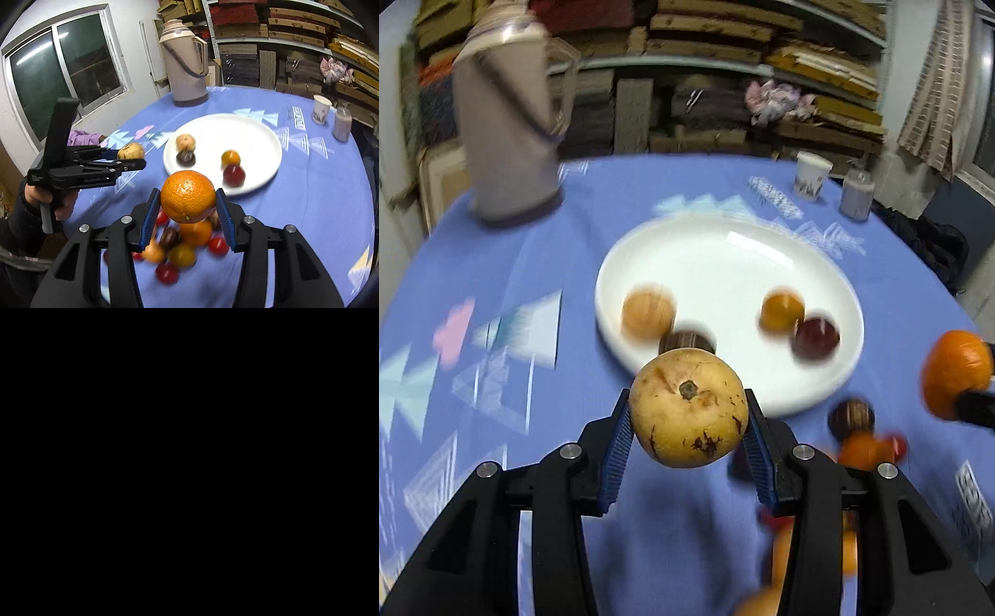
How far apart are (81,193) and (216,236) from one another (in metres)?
0.363

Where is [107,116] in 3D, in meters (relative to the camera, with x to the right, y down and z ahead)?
(-0.791, -0.397, 1.250)

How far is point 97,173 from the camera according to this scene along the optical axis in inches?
5.50

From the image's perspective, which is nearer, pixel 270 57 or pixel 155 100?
pixel 270 57

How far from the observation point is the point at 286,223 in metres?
0.174

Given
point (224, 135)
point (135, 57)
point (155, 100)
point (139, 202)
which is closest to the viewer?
point (139, 202)

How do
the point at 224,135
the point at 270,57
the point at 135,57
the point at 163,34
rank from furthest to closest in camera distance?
the point at 135,57, the point at 270,57, the point at 163,34, the point at 224,135

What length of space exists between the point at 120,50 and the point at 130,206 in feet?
5.039

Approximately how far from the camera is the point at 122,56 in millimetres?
1119

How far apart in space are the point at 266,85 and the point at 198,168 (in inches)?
52.81

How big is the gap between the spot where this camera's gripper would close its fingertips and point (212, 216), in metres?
0.098

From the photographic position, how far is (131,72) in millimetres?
1272

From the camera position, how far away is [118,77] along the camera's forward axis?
126.0cm

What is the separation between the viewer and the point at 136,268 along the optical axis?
168mm

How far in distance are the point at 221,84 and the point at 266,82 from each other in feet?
1.558

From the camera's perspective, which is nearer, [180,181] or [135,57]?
[180,181]

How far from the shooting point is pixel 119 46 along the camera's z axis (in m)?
1.039

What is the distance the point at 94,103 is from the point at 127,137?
3.488 feet

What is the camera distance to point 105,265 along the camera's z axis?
169 millimetres

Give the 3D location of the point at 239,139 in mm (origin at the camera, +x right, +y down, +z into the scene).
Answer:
(129, -41, 344)

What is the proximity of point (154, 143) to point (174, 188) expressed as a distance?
0.323m

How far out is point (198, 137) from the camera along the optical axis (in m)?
0.380

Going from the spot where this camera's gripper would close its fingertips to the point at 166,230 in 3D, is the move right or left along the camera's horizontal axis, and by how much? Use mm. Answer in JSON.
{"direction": "left", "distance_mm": 30}

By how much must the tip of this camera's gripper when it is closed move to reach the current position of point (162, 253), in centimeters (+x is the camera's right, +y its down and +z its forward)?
(-3.6, 9.9, 3.8)

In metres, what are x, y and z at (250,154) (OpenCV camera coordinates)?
(0.138, -0.003, 0.300)

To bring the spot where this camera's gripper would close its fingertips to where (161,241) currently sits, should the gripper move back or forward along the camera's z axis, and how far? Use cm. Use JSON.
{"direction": "forward", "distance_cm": 4.9}
